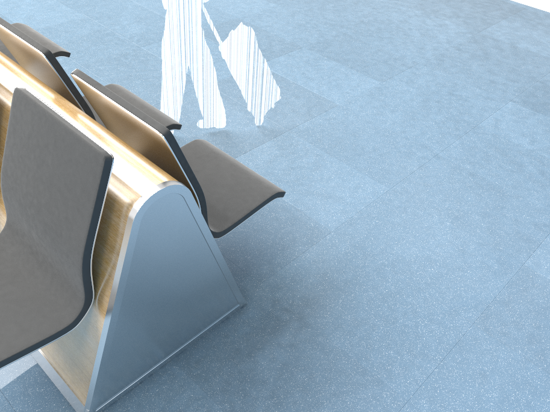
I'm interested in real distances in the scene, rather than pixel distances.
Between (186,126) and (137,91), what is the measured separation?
1.74 feet

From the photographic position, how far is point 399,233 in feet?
8.43

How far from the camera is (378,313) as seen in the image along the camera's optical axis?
2.19 meters

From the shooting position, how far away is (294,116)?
3.33 meters

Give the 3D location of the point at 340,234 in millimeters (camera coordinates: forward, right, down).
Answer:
(2533, 308, 135)

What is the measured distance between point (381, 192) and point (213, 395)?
4.68 ft

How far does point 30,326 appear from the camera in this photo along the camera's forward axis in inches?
61.2

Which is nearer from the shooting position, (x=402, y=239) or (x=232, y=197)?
(x=232, y=197)

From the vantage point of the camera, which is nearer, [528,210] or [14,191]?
[14,191]

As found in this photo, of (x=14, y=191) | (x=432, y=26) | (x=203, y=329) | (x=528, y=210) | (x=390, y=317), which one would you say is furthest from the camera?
(x=432, y=26)

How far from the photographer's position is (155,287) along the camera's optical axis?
167 centimetres

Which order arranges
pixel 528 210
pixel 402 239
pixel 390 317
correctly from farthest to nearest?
pixel 528 210 → pixel 402 239 → pixel 390 317

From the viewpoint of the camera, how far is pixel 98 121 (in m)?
2.42

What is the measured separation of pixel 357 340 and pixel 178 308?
2.35 feet

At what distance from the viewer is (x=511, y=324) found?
7.20ft

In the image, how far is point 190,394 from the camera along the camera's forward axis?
1.85 m

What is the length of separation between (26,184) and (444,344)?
1.62 m

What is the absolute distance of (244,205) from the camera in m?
2.03

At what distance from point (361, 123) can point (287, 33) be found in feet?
4.59

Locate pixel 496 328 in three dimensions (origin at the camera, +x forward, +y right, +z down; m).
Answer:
(2.17, 0.90, 0.50)

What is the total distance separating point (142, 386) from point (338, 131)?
1943 millimetres

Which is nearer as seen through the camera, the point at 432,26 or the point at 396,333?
the point at 396,333

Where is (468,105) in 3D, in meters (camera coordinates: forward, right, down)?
(3.61, 1.30, -0.68)
